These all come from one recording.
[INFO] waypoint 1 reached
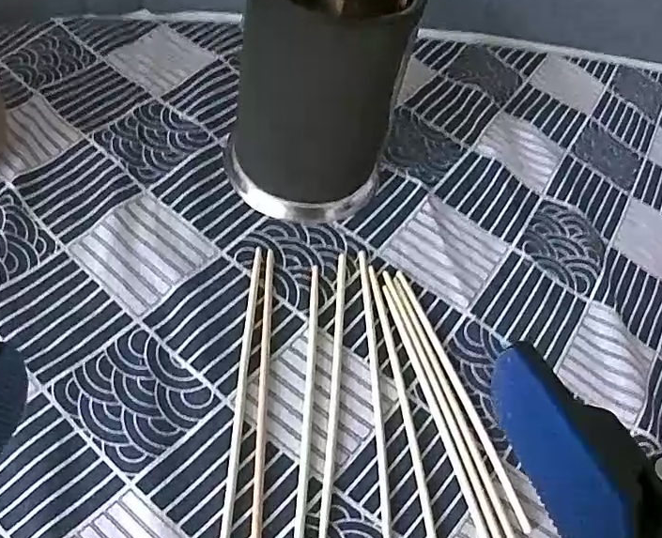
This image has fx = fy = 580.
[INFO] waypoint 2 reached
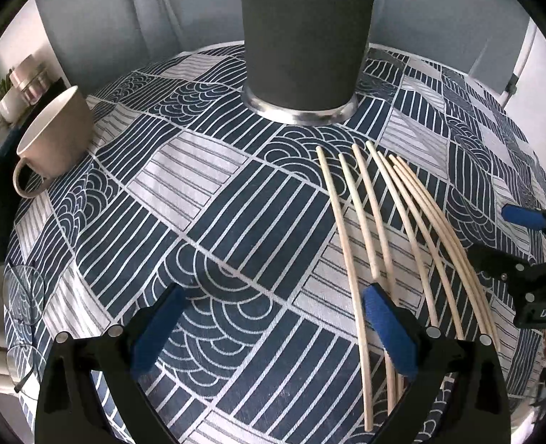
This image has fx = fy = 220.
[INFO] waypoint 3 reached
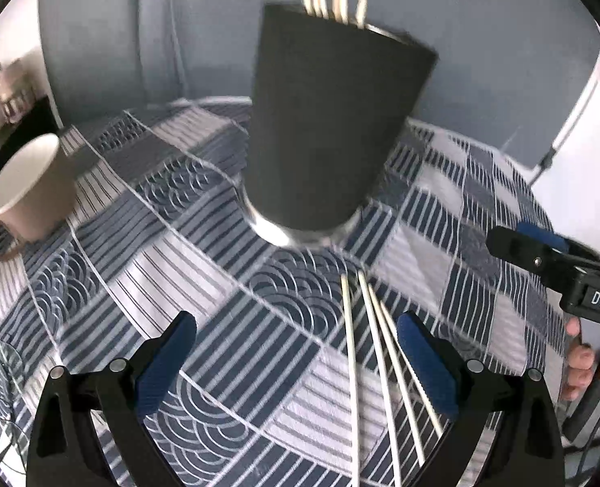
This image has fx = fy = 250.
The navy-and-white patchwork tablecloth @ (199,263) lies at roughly 18 centimeters from the camera.
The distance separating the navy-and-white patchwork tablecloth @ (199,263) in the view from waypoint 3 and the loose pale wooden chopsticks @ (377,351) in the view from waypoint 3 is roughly 15 centimeters.
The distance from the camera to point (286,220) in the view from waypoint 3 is 19 centimeters.
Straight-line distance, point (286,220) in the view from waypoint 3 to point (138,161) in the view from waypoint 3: 18 centimeters.
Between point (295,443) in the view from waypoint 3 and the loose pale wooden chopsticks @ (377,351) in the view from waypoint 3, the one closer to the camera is point (295,443) in the view from waypoint 3.
